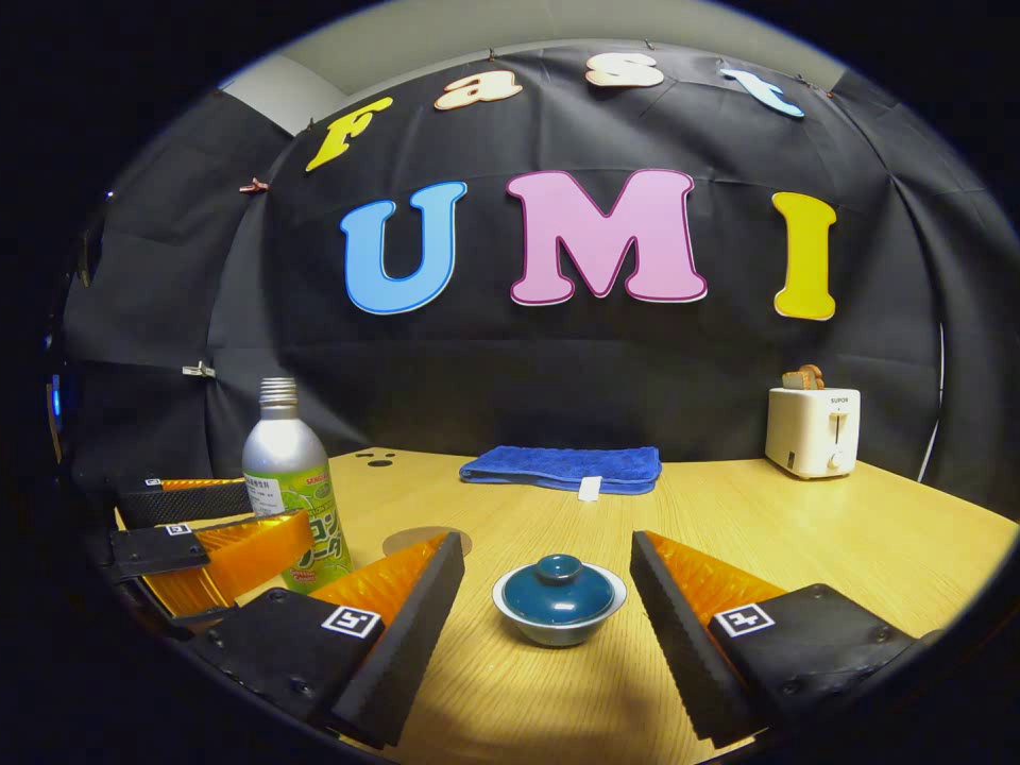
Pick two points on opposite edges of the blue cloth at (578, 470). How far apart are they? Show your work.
Physical size ~ 36.2 cm
Edge pixels: (460, 469), (660, 471)
Size in the image = sqrt((660 - 460)**2 + (471 - 469)**2) = 200 px
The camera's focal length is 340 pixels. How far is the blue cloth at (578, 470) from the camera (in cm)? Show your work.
Distance from the camera = focal length * physical size / size in the image = 340 * 36.2 / 200 = 61.5 cm
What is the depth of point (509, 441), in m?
0.744
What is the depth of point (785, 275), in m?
0.522
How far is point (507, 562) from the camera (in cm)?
30.2
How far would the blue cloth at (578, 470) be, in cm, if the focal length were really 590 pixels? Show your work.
Distance from the camera = focal length * physical size / size in the image = 590 * 36.2 / 200 = 106.8 cm
